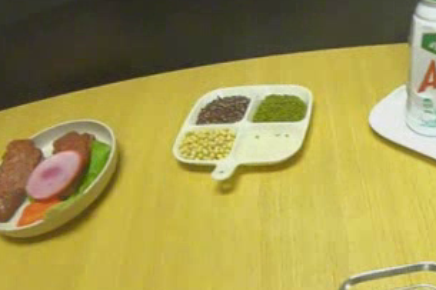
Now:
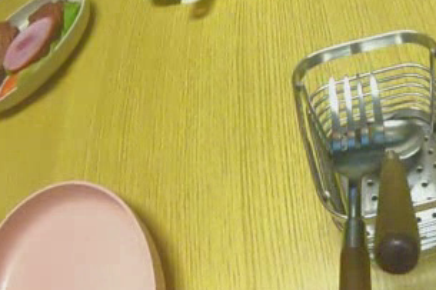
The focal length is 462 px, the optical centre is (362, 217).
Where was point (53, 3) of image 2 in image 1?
[79, 135]
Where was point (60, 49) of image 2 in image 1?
[88, 193]
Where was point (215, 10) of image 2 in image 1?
[240, 187]
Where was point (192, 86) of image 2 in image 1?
[218, 261]
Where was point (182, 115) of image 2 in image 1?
[208, 288]
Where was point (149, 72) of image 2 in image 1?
[175, 237]
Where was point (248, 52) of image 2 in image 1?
[270, 237]
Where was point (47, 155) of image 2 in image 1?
out of view
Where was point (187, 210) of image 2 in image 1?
out of view
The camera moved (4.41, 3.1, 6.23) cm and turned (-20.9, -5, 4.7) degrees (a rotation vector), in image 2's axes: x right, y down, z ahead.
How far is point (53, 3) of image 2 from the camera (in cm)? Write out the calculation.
Match in image 1: (79, 135)
Lens distortion: too large to triangulate
Depth by eye ≈ 43.3 cm
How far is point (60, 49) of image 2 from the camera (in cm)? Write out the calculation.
Match in image 1: (88, 193)
Lens distortion: too large to triangulate
Depth by eye ≈ 38.0 cm
